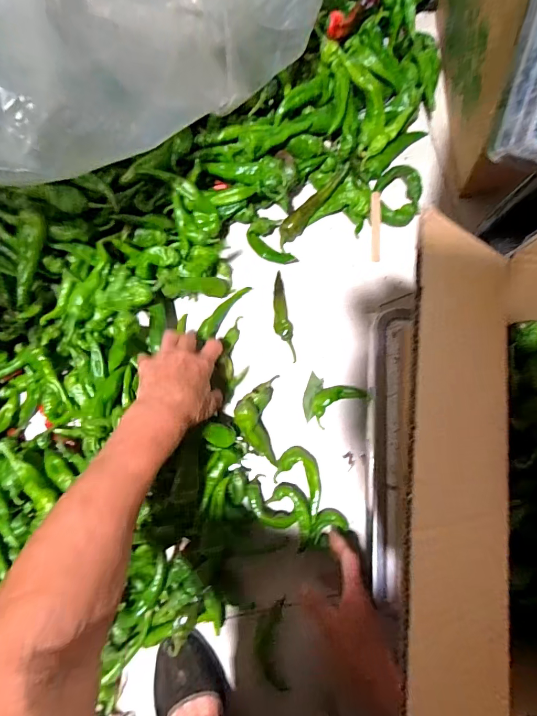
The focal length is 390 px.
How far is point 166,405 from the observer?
37.5 centimetres

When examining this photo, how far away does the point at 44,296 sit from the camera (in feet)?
1.647

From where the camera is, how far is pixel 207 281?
510 mm

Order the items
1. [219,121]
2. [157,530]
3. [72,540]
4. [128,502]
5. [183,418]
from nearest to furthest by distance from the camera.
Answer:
[72,540], [128,502], [183,418], [157,530], [219,121]

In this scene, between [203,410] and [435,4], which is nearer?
[203,410]

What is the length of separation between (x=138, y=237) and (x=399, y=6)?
0.470 m

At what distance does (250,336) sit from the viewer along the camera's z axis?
541mm

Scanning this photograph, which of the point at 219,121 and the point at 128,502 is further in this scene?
the point at 219,121

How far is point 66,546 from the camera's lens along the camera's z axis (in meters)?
0.261

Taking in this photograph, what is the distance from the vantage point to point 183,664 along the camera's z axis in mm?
474

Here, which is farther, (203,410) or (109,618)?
(203,410)

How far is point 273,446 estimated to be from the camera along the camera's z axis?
0.525 metres

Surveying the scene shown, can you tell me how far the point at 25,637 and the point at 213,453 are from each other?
291 millimetres

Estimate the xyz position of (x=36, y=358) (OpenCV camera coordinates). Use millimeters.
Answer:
(-297, 1, 497)

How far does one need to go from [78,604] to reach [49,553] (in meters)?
0.037

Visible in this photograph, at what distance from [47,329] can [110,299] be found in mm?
121

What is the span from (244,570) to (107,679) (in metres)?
0.198

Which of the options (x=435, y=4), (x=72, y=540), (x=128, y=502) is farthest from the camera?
(x=435, y=4)

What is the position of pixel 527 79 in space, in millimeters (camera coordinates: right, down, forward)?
(146, -157, 218)

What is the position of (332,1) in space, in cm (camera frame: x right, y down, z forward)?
(8.7, -48.5, 52.7)

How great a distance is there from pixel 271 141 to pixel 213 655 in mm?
649

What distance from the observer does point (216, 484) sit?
1.575 ft

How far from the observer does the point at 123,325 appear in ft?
1.460
